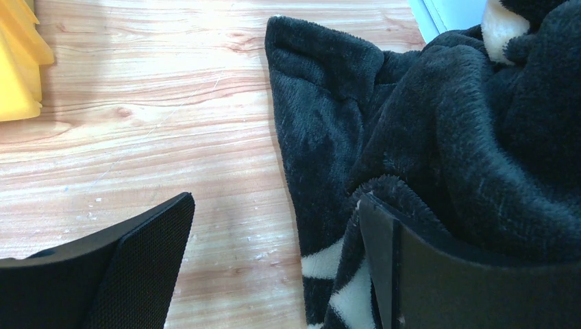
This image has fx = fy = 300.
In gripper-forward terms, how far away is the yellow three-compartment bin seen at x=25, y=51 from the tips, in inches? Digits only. 3.2
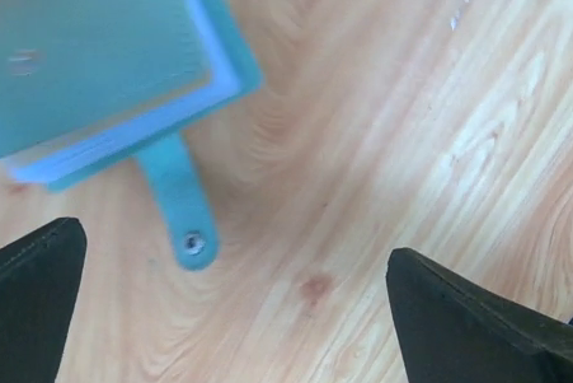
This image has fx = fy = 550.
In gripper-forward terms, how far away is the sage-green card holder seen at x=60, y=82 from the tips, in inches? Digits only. 1.6
